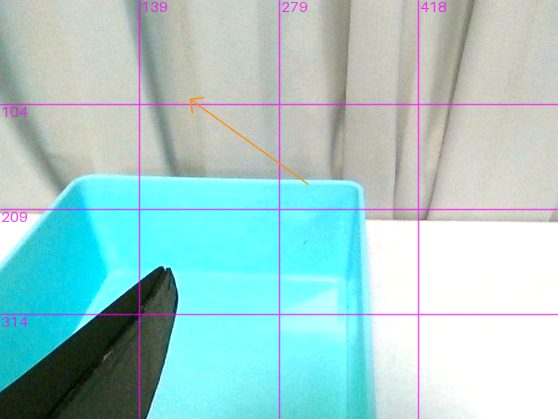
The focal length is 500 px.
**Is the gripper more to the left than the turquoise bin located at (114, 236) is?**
no

